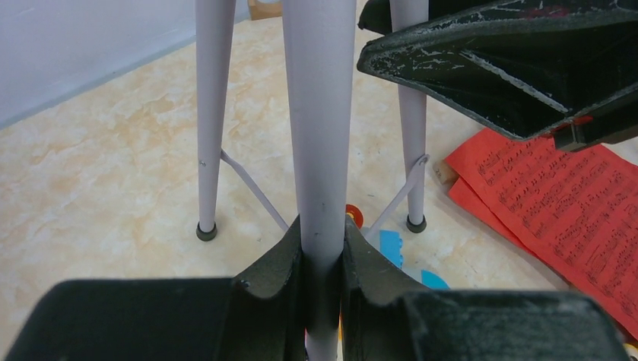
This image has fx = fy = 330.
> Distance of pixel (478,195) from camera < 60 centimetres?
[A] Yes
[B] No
A
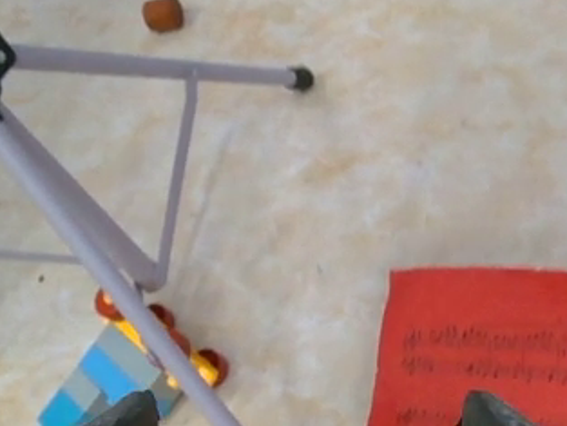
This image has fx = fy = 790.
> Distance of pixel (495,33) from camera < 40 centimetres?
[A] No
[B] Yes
A
